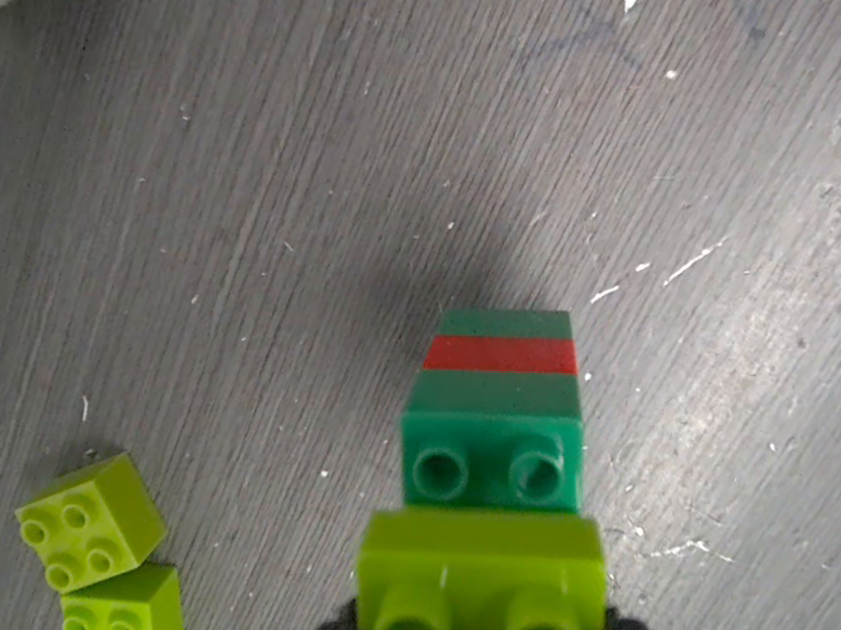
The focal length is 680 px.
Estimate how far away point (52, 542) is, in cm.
22.2
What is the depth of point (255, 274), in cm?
21.4
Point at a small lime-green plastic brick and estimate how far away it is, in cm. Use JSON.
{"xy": [122, 616], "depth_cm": 22.4}
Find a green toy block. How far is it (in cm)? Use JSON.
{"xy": [96, 527], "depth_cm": 22.0}
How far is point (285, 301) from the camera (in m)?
0.215
